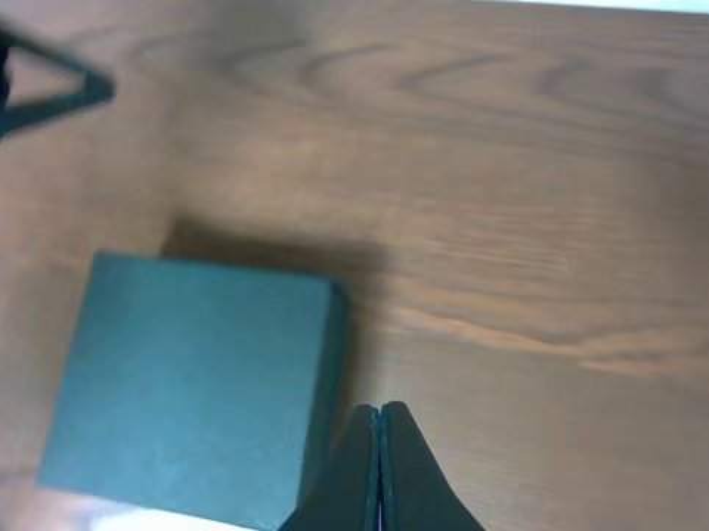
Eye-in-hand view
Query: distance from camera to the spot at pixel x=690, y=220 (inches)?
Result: about 15.7 in
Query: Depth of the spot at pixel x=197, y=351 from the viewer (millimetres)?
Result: about 364 mm
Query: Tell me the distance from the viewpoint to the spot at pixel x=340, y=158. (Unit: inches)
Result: about 18.5 in
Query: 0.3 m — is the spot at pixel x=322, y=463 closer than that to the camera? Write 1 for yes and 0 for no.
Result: 0
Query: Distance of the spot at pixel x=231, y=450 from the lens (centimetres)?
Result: about 34.4 cm
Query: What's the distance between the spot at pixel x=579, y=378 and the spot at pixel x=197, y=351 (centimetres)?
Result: about 30.8 cm
